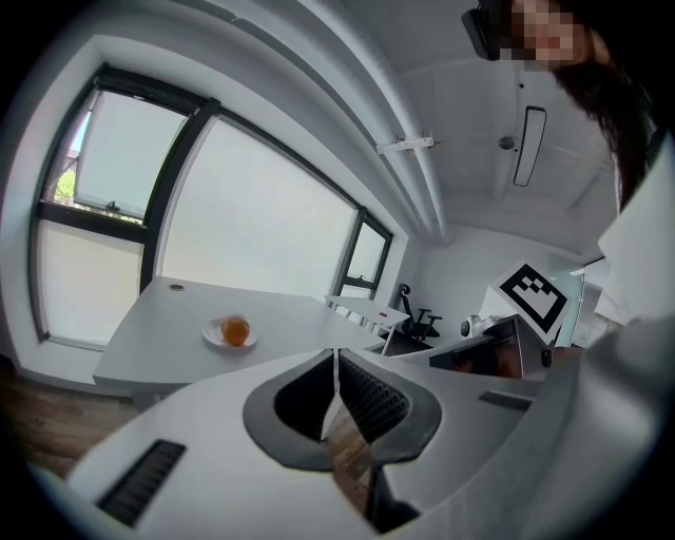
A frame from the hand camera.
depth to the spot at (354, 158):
100.6 cm
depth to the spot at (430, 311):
203.6 cm
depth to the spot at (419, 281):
218.3 cm
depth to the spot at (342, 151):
93.4 cm
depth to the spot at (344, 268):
120.7 cm
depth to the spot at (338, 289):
122.6 cm
